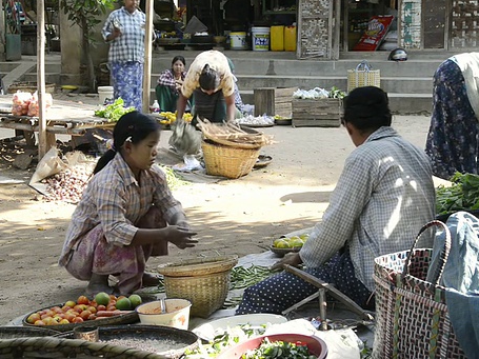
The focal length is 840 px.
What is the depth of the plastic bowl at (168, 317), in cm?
421.5
